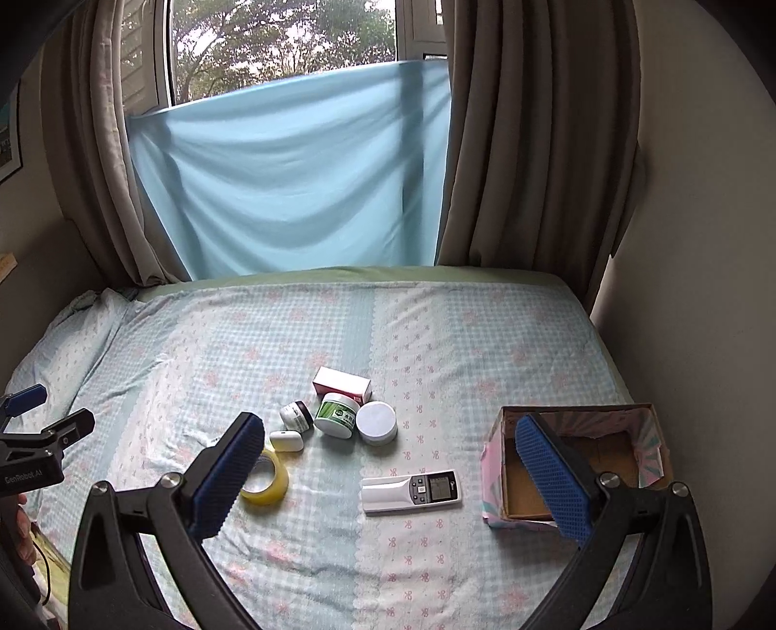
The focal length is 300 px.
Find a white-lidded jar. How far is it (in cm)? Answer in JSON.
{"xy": [377, 422], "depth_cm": 48.7}
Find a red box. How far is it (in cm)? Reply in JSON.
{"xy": [342, 382], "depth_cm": 54.8}
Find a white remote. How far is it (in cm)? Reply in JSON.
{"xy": [411, 490], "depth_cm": 42.0}
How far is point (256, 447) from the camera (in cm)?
10.2
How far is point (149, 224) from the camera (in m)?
0.847
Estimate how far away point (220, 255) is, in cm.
109.4
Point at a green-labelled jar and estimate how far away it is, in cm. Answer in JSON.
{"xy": [335, 415], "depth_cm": 47.3}
